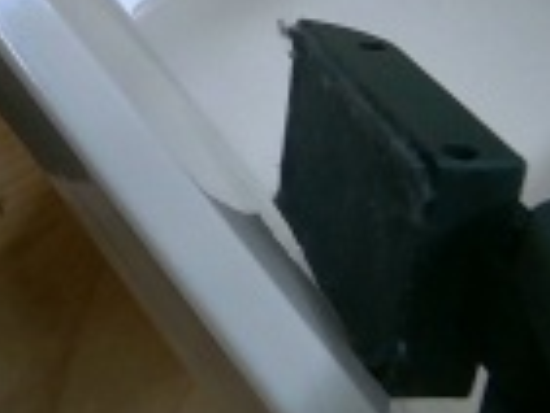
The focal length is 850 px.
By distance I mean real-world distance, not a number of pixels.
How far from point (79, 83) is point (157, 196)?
0.040ft

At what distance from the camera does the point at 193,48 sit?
0.136 meters

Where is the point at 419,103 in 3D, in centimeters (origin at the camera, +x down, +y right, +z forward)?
(-1.0, 1.4, 8.8)

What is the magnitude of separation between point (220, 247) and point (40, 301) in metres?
0.055

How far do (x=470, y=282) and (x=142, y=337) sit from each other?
0.174 ft

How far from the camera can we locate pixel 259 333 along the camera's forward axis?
0.234 feet

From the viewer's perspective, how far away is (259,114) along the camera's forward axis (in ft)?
0.443

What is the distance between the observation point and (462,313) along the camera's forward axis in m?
0.086

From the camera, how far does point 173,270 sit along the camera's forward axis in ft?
0.233

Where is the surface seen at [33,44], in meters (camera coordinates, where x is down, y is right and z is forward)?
(-0.014, -0.021, 0.072)

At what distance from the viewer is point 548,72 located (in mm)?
164

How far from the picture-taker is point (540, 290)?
0.076 meters

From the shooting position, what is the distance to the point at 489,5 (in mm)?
167

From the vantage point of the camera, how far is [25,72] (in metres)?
0.072

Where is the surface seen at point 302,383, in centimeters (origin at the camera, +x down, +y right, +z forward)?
(1.4, 0.2, 7.1)

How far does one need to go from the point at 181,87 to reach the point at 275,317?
0.066 metres
